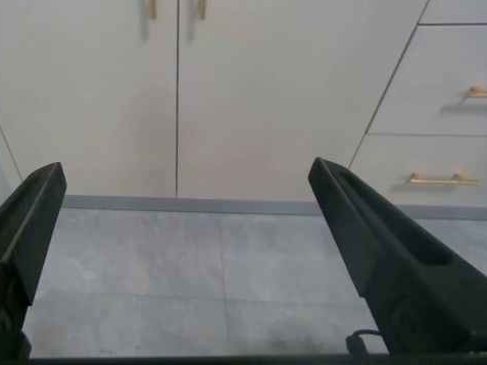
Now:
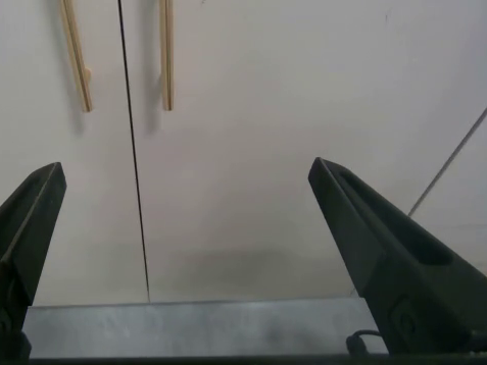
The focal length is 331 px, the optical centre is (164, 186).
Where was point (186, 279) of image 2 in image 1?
[205, 175]
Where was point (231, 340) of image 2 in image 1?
[237, 238]
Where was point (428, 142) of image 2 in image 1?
[369, 59]
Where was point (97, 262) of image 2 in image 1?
[144, 151]
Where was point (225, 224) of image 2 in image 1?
[234, 121]
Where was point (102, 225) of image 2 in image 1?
[152, 116]
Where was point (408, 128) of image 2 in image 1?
[354, 47]
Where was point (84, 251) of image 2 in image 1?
[136, 139]
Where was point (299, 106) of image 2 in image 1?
[281, 26]
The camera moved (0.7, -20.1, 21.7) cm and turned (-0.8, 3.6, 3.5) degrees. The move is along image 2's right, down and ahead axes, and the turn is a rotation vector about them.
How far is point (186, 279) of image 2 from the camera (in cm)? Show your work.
In image 1: (205, 175)
Lens distortion: small
Without the rotation = (205, 175) rotated by (0.8, -3.6, -3.5) degrees = (183, 169)
Parallax in y = 169 - 279 = -110 px
Pixels from centre = 169 - 186 = -17 px
Depth = (focal length * move down - pixels from centre * move ahead) / parallax = (331 * (-20.1) - (-17) * 21.7) / (-110) = (-6653.1 - (-368.9)) / (-110) = -6284.2 / (-110) = 57.1 cm
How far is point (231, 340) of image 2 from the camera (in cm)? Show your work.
In image 1: (237, 238)
Lens distortion: small
Without the rotation = (237, 238) rotated by (0.8, -3.6, -3.5) degrees = (218, 229)
Parallax in y = 229 - 340 = -111 px
Pixels from centre = 229 - 186 = 43 px
Depth = (focal length * move down - pixels from centre * move ahead) / parallax = (331 * (-20.1) - 43 * 21.7) / (-111) = (-6653.1 - 933.1) / (-111) = -7586.2 / (-111) = 68.3 cm
